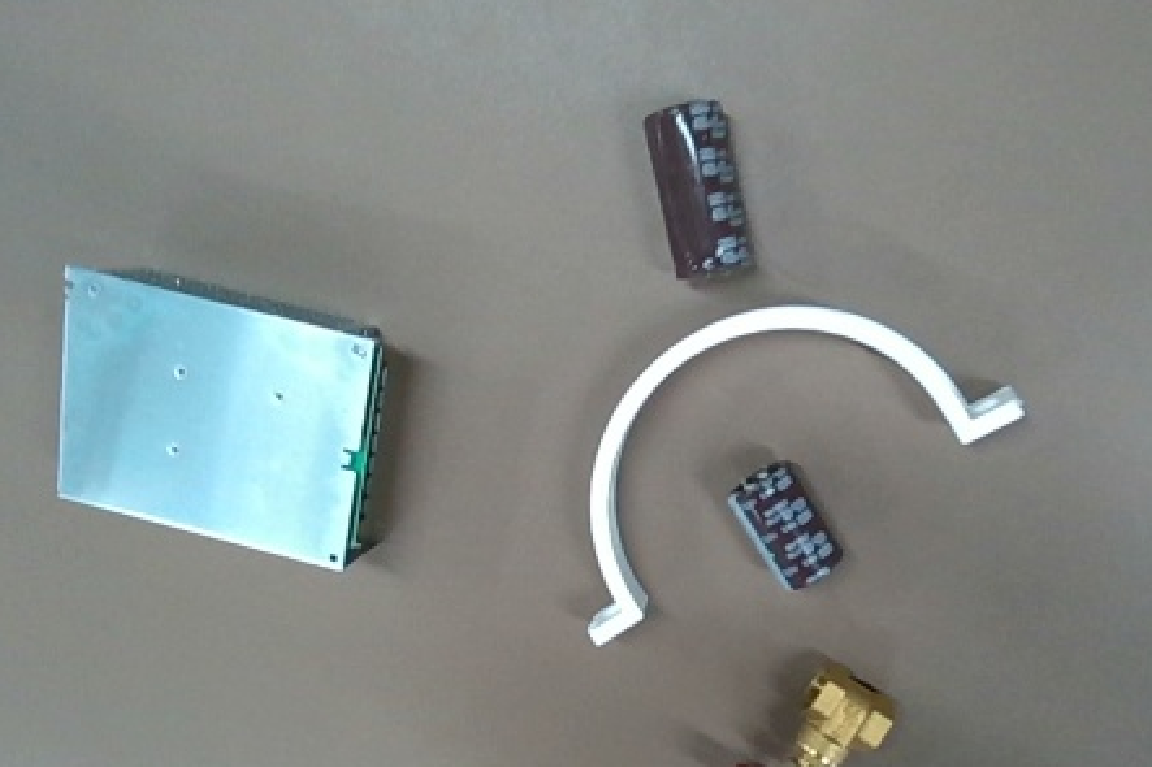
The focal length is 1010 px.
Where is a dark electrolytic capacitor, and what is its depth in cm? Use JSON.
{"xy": [690, 139], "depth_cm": 36.8}
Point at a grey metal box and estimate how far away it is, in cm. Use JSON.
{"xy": [222, 412], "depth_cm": 40.7}
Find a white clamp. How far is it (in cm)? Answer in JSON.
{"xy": [994, 412], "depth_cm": 38.5}
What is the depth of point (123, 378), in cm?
40.7
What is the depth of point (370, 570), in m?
0.460
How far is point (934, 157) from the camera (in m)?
0.385
